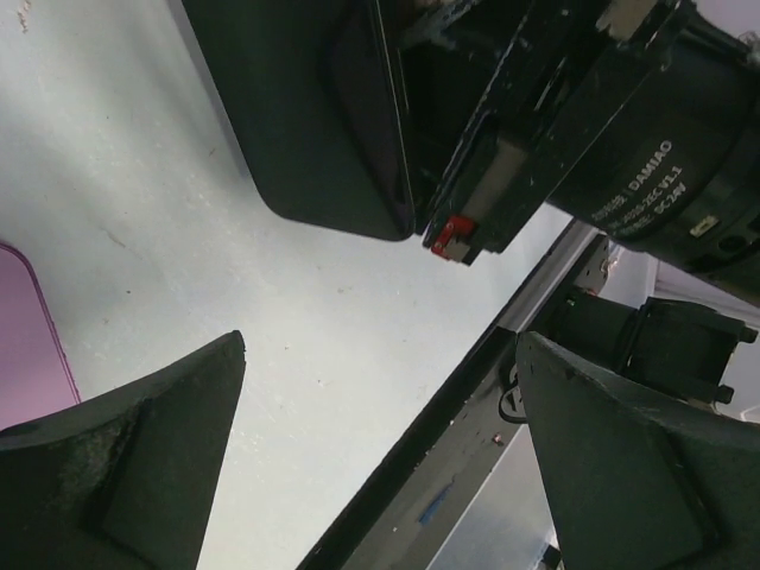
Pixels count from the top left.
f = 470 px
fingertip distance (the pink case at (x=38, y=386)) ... 0.108 m
